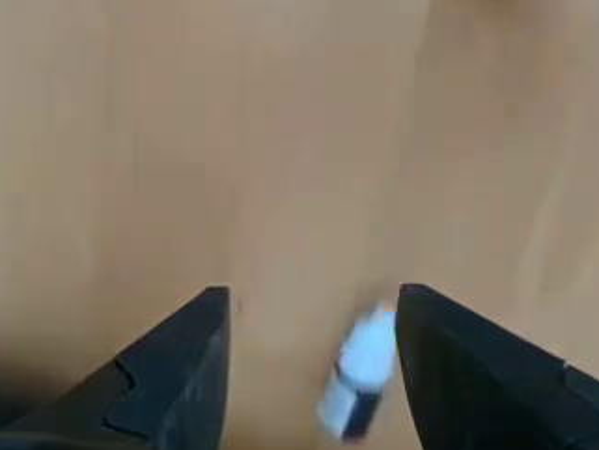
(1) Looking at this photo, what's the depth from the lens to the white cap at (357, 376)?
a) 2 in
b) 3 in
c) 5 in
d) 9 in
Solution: d
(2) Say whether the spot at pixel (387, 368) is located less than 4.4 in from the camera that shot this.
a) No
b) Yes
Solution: a
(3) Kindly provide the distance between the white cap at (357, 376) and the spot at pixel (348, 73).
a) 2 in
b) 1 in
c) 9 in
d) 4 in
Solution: d
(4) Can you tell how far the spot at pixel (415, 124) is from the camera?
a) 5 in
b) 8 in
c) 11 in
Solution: b
